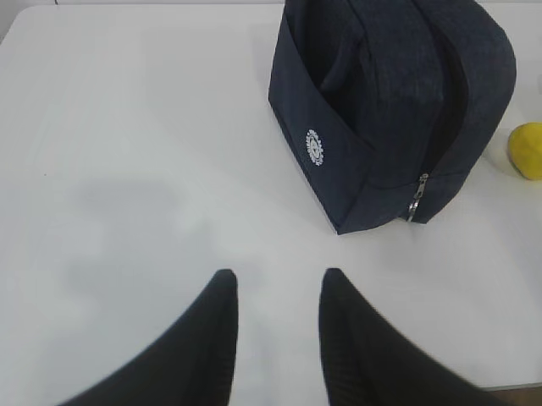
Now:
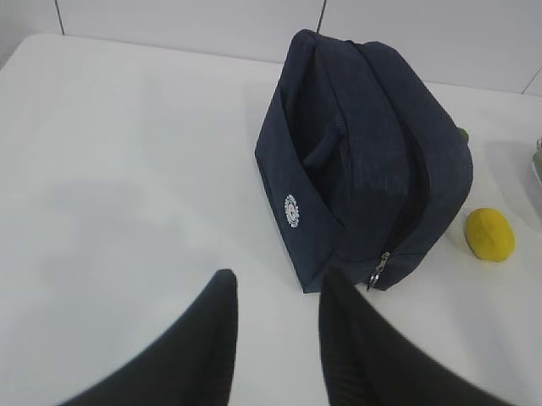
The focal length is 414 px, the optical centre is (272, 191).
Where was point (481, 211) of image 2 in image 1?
[524, 128]
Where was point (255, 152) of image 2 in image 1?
[269, 98]
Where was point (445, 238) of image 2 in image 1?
[485, 160]
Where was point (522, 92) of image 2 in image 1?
out of view
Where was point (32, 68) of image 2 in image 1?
[29, 42]
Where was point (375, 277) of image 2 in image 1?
[414, 205]
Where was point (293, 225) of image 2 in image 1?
[318, 163]
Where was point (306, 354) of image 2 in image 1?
hidden
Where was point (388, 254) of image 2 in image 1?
[426, 175]
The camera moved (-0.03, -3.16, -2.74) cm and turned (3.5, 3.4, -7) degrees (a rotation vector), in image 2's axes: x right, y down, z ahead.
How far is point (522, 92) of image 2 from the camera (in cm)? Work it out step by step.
Match in image 1: out of view, so can't triangulate
Depth: about 69.4 cm
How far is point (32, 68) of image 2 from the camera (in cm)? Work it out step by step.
Match in image 1: (29, 42)
Lens distortion: small
Corrected for the turn = (29, 42) rotated by (-3.5, -3.4, 7) degrees = (20, 35)
Shift in y = 35 - 68 = -33 px
Pixels from centre = 35 - 191 = -156 px
Depth = (focal length * move down - pixels from centre * move ahead) / shift = (414 * (-3.16) - (-156) * (-2.74)) / (-33) = (-1308.24 - 427.44) / (-33) = -1735.68 / (-33) = 52.6 cm
